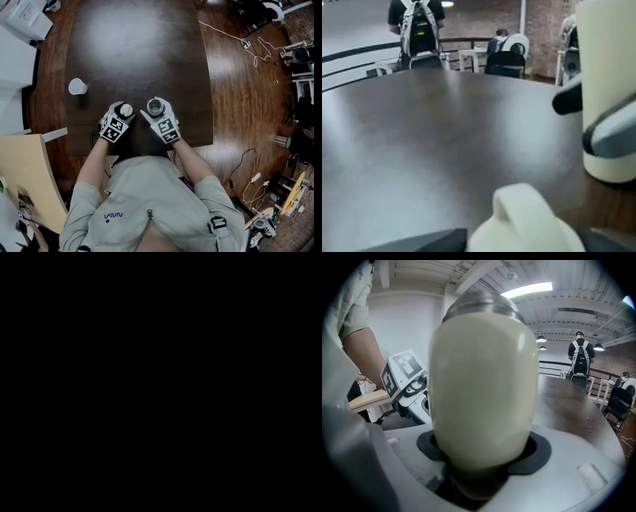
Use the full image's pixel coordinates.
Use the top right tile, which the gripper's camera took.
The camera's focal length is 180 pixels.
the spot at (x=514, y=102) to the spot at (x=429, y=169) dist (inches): 9
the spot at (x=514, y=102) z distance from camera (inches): 14
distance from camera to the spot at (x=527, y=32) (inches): 153
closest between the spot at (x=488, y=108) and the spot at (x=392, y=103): spot at (x=488, y=108)
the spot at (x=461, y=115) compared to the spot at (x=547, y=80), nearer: spot at (x=461, y=115)
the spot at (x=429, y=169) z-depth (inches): 7
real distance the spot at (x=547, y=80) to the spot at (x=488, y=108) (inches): 156
